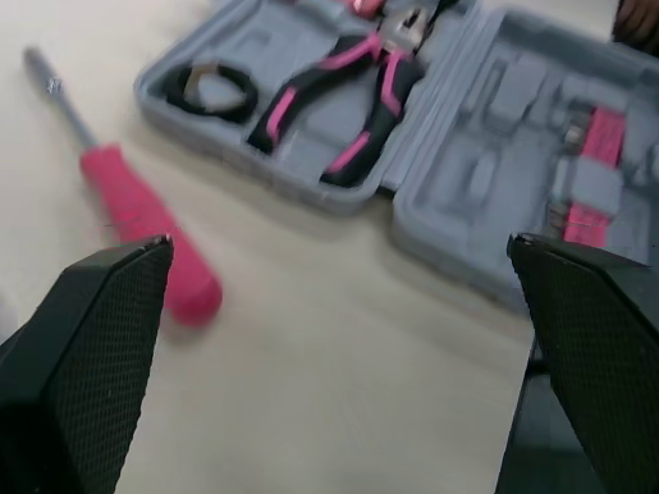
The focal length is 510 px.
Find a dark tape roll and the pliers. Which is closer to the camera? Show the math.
Dark tape roll: pixel (181, 85), depth ≈ 24.2 cm
Pliers: pixel (390, 46), depth ≈ 27.7 cm
Compare the depths: 24.2 < 27.7
Closer to the camera: dark tape roll
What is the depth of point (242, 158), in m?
0.22
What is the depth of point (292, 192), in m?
0.22
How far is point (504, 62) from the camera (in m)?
0.28
